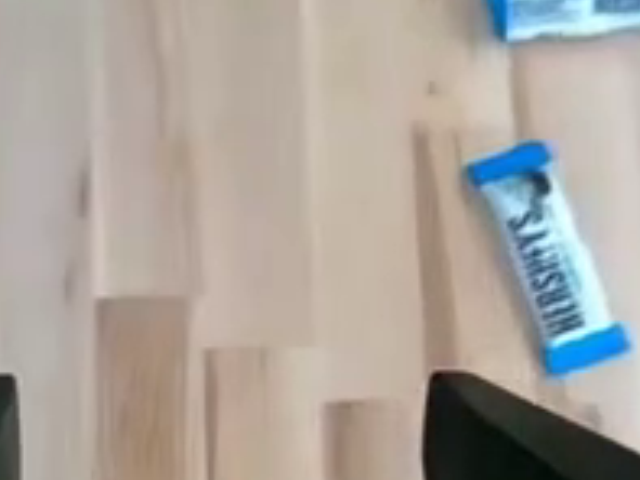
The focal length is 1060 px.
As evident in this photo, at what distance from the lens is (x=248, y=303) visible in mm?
435

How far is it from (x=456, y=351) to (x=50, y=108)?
196mm

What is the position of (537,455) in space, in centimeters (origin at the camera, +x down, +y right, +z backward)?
(1.7, 1.7, -8.7)

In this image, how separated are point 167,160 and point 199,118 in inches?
0.90

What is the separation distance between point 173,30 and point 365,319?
5.74 inches

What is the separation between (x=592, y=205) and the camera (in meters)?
0.467

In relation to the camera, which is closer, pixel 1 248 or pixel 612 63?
pixel 1 248

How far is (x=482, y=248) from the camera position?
45.6 centimetres

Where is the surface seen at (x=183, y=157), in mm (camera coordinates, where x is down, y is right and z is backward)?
(-35, -58, -440)

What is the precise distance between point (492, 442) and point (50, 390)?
1.144ft

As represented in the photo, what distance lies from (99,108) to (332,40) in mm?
104

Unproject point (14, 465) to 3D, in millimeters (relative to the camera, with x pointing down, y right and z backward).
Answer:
(22, -29, -98)

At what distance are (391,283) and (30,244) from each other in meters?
0.149

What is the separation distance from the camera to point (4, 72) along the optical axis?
0.431 m

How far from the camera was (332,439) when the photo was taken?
0.433 metres

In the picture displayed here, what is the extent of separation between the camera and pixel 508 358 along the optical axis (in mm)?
451

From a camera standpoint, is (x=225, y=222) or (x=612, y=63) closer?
(x=225, y=222)

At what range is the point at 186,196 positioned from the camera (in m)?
0.438

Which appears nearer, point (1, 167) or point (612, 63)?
point (1, 167)

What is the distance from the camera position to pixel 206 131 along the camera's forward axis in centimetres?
44.3

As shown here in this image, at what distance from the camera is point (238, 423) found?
0.428 meters
